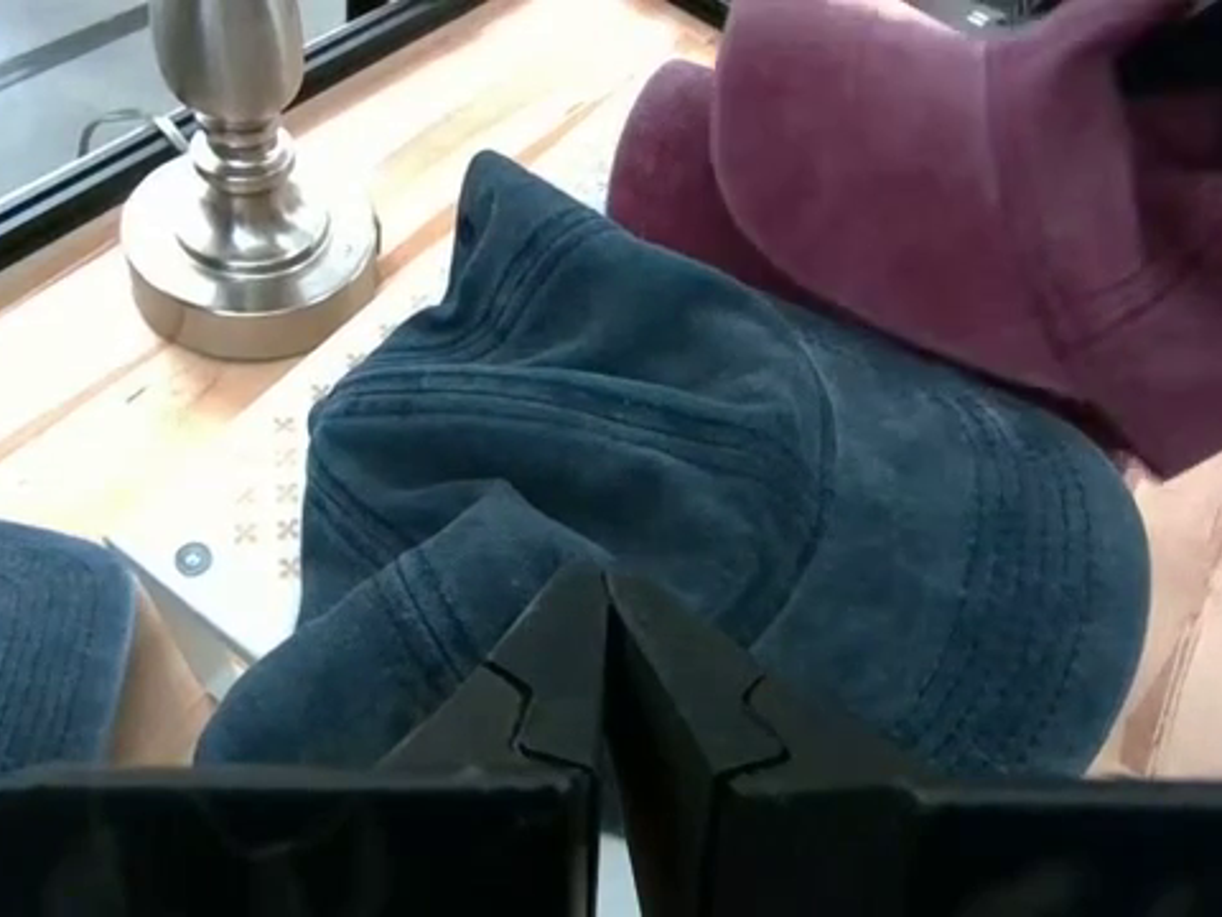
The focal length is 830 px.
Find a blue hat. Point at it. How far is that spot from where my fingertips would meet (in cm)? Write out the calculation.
Where the fingertips would meet: at (595, 611), depth ≈ 11.0 cm
Blue hat: at (627, 419), depth ≈ 18.5 cm
Forward = object depth - fingertip depth = 18.5 - 11.0 = 7.5 cm
Right of the fingertips ≈ 1.4 cm
Down from the fingertips ≈ -3.0 cm
Total distance = sqrt(forward^2 + right^2 + down^2) = sqrt(7.5^2 + 1.4^2 + (-3.0)^2) = 8.2 cm
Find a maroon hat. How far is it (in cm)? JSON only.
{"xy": [905, 166], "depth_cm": 22.4}
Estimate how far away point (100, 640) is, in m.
0.31
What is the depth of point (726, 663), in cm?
7.5
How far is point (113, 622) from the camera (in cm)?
31.3
